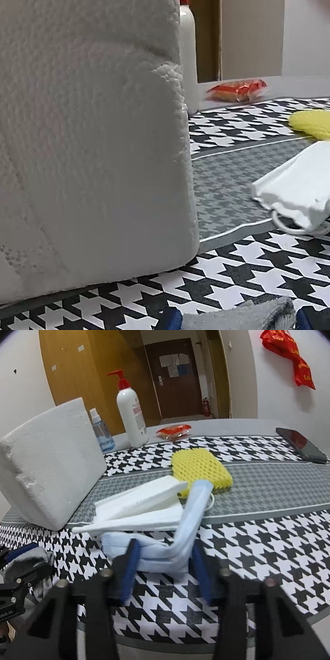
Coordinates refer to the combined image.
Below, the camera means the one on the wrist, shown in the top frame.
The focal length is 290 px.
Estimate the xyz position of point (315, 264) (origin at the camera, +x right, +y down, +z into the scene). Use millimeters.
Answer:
(83, 54, 138)

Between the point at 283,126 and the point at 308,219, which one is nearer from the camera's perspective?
the point at 308,219

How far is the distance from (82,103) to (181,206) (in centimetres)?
6.5

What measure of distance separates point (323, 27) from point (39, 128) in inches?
62.05

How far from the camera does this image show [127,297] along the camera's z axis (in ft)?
0.47

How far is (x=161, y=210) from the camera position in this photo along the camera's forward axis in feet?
0.43

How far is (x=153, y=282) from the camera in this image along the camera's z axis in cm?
15.0

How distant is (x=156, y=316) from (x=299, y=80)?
525 millimetres

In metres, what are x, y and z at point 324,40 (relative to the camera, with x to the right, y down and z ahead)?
(0.769, -0.720, 1.266)

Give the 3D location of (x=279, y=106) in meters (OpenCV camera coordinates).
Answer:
(0.152, -0.087, 0.376)

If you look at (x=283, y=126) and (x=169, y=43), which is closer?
(x=169, y=43)

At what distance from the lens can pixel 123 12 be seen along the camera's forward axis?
0.09m

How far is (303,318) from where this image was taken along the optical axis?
0.09 m

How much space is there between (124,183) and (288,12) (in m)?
1.43

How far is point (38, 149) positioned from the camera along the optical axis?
0.11 metres

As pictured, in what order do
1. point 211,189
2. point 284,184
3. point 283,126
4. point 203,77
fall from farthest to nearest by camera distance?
point 203,77, point 283,126, point 211,189, point 284,184

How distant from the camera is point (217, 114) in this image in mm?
368

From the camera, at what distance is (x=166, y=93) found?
108mm

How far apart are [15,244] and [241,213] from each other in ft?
0.47

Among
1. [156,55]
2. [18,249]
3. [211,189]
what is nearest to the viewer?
[156,55]

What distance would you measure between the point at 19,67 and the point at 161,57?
5.3cm

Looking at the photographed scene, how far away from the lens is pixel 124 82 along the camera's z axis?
0.341ft

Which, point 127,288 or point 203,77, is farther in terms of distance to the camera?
point 203,77
